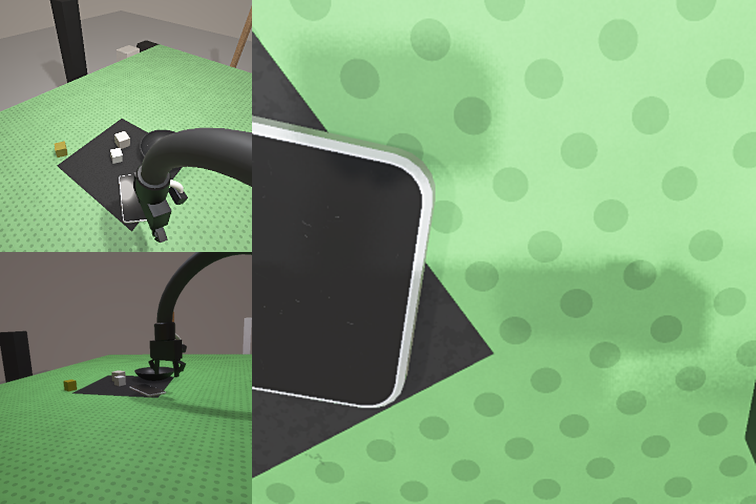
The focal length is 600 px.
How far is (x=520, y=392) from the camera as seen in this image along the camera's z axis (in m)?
0.17

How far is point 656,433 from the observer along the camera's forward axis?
17.5 centimetres

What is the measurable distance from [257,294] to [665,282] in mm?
103

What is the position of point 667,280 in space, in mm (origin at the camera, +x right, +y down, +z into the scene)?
(43, 7, 155)

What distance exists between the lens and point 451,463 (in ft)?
0.60

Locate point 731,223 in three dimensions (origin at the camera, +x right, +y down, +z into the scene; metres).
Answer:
(0.057, -0.007, 0.147)

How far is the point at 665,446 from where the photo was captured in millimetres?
177

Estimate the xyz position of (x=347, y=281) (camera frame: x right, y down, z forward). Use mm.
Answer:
(-38, 7, 151)

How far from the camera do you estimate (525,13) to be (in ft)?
0.43

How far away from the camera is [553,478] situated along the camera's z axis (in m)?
0.18

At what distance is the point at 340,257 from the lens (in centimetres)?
14.8

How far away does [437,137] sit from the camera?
0.471 feet

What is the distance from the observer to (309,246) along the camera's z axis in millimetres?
147
